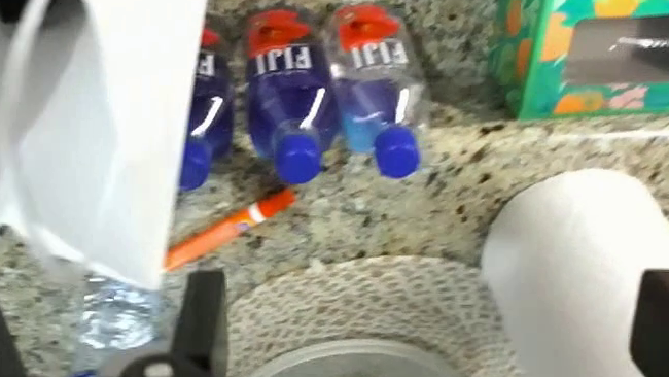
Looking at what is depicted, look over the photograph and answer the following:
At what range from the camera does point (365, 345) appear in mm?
682

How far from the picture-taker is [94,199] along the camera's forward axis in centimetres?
32.4

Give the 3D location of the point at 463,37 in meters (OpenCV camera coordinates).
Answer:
(0.107, -0.126, 0.645)

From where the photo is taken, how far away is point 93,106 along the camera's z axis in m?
0.361

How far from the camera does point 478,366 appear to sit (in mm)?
741

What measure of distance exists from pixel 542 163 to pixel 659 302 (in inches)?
18.05

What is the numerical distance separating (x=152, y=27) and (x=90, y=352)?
1.024ft

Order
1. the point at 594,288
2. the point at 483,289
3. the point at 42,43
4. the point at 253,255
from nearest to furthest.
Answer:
the point at 42,43 → the point at 594,288 → the point at 253,255 → the point at 483,289

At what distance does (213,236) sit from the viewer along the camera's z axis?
1.917 feet

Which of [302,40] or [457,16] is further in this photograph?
[457,16]

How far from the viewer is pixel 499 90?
0.633 m

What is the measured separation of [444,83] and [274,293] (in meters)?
0.232

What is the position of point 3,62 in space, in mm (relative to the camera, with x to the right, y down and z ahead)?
(-208, -79, 469)

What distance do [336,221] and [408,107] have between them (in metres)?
0.124

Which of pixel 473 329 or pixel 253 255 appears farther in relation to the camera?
pixel 473 329

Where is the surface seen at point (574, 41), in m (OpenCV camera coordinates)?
(0.171, -0.105, 0.557)

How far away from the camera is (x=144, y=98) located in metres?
0.314

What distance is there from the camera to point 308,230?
608mm

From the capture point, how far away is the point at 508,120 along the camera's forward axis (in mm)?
597

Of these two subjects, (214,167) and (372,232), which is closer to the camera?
(214,167)

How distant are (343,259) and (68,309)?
0.767ft

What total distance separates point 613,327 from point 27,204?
0.366 m

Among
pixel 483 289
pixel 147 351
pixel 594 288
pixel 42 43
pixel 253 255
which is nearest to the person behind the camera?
pixel 42 43
